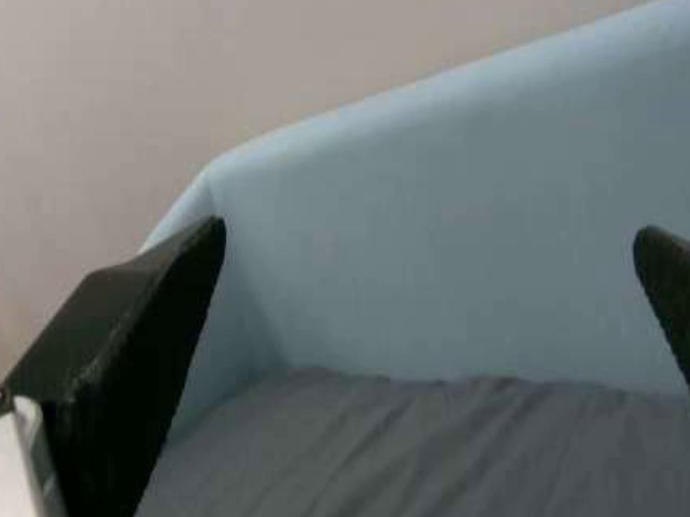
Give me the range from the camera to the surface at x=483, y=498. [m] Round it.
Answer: 0.57
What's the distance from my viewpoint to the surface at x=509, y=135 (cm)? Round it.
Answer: 71
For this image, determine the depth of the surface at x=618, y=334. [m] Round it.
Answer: 0.70
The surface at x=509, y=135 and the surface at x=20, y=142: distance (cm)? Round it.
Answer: 180
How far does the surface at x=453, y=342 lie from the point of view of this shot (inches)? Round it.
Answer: 34
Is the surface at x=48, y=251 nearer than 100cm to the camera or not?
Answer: No
